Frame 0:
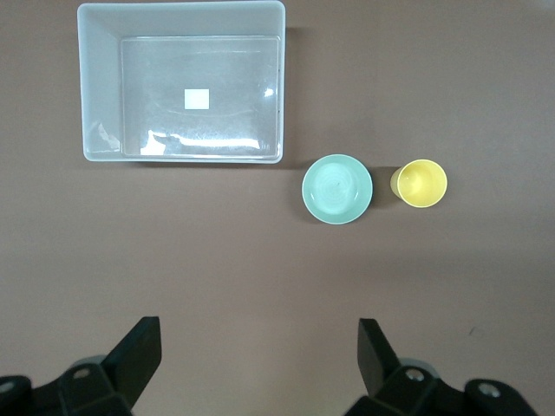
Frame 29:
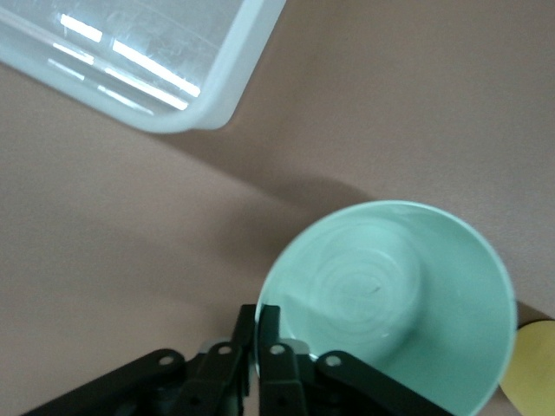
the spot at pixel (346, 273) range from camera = 19 centimeters
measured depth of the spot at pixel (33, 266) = 18 centimeters
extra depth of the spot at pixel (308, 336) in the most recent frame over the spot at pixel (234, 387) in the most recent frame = 8 centimeters
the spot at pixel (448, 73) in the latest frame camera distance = 18 centimeters
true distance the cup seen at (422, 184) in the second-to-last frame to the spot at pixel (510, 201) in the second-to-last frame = 17 centimeters
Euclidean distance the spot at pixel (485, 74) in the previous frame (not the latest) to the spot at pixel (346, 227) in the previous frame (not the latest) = 36 centimeters
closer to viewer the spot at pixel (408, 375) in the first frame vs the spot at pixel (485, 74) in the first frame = the spot at pixel (408, 375) in the first frame
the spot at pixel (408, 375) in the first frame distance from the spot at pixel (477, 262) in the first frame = 61 centimeters
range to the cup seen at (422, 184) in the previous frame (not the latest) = 59 centimeters
